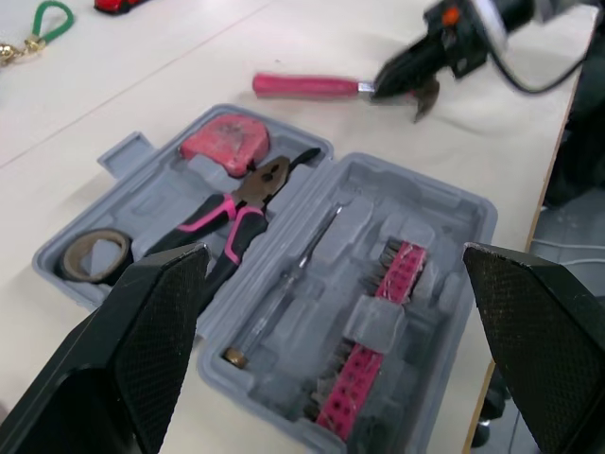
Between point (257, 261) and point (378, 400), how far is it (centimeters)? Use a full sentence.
The distance of point (378, 400) from point (257, 261) is about 10.4 cm.
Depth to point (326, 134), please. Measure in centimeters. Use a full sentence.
The estimated depth of point (326, 134) from the camera is 33.6 cm.
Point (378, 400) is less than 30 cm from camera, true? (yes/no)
Yes
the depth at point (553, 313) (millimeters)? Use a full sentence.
The estimated depth of point (553, 313) from the camera is 67 mm.
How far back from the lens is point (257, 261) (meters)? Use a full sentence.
The estimated depth of point (257, 261) from the camera is 0.231 m.
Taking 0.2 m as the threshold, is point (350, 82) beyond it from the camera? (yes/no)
Yes
